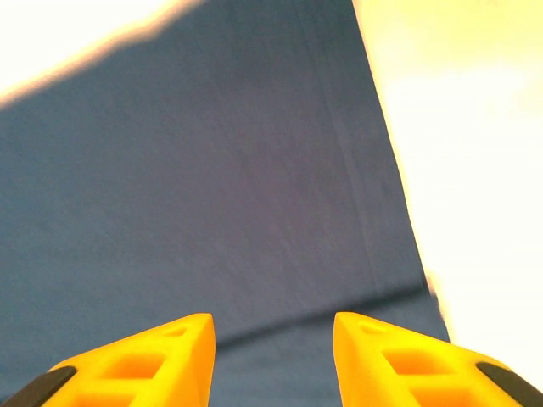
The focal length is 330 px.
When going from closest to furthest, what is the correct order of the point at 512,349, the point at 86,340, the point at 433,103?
the point at 433,103, the point at 512,349, the point at 86,340

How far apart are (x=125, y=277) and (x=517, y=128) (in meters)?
0.235

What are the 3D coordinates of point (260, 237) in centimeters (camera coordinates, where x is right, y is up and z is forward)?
(-0.4, -1.9, 19.3)

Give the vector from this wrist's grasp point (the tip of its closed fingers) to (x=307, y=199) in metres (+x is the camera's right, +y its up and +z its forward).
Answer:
(0.020, 0.038, 0.091)

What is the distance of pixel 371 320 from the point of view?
0.275 ft

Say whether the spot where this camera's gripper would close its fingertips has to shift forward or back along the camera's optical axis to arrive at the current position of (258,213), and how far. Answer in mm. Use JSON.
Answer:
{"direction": "forward", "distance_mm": 97}

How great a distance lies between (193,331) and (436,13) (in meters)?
0.168

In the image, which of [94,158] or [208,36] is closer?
[208,36]

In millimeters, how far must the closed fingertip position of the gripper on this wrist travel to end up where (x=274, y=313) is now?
114

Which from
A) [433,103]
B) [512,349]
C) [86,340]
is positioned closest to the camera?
[433,103]

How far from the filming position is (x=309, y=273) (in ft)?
0.635

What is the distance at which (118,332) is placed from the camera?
0.743ft

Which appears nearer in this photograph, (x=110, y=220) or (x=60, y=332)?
(x=110, y=220)

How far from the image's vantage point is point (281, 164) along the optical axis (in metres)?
0.181

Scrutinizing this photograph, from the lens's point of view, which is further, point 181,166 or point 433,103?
point 181,166

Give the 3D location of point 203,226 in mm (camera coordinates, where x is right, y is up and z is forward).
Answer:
(-38, -13, 197)

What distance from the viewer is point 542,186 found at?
0.163m

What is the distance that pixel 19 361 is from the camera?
0.248 meters

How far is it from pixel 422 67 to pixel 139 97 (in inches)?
5.79

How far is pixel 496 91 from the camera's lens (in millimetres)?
156

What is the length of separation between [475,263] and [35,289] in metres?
0.279

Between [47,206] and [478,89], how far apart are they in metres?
0.252

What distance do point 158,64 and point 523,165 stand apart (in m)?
0.193

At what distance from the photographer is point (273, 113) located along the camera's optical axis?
17.5 centimetres

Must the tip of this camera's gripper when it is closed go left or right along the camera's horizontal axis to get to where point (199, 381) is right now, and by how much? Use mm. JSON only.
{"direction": "left", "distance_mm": 17}

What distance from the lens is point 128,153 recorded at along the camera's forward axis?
193 millimetres

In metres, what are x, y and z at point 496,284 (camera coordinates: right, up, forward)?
(0.124, -0.043, 0.179)
